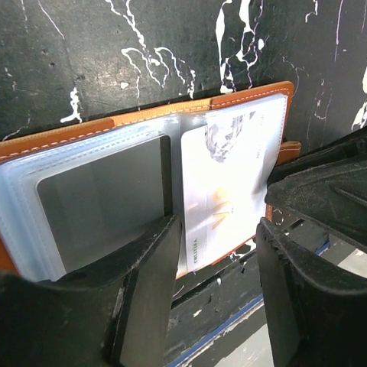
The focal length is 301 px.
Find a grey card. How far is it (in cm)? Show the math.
Location: (103, 206)
Edges: (50, 227), (166, 185)
Apparent size = √((166 - 50)² + (227 - 185)²) = 123 px
Real size ≈ 5.0 cm
Depth = focal length · real size / apparent size = 301 · 5.0 / 123 = 12.2 cm
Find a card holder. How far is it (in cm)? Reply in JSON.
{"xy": [72, 134], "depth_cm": 10.3}
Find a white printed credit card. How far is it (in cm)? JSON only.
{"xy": [229, 176], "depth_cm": 15.4}
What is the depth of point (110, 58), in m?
0.10
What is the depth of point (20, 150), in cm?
9.3
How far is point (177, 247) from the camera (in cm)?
14.1
